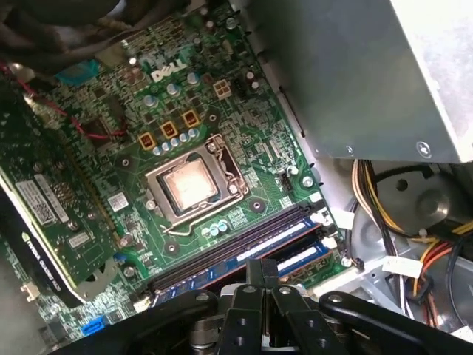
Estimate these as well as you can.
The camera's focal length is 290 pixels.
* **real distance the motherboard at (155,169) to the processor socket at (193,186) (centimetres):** 3.1
